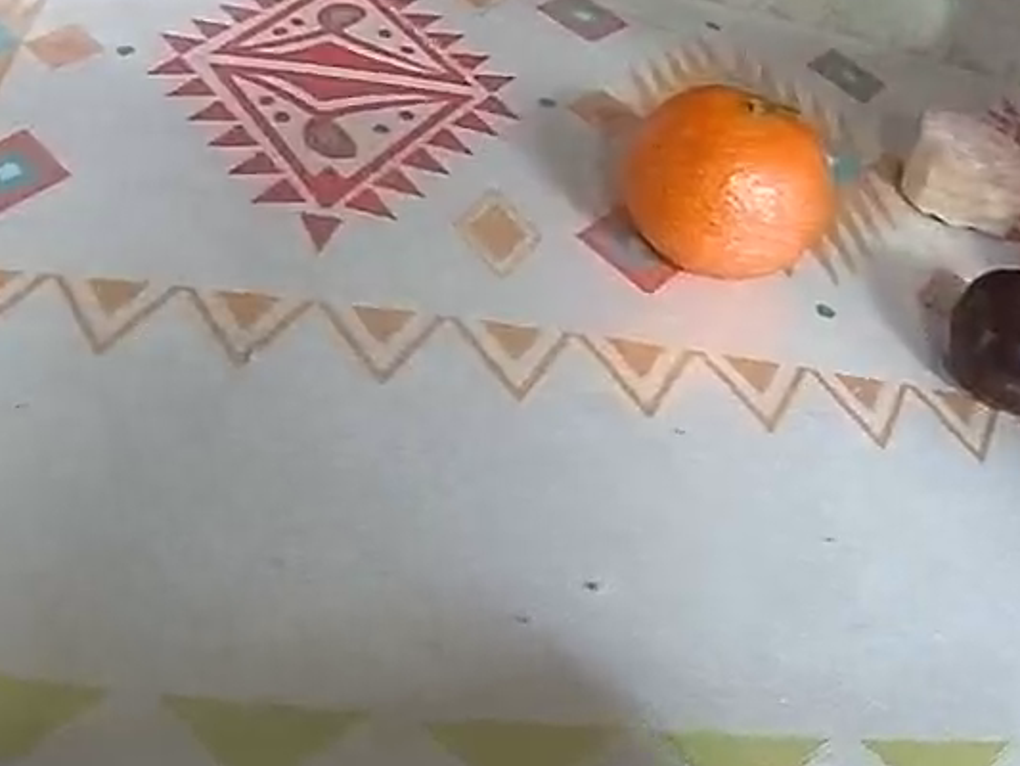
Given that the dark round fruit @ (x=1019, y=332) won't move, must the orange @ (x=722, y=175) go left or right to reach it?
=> right
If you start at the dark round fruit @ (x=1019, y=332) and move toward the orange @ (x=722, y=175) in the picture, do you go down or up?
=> up
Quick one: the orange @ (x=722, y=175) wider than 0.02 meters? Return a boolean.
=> True
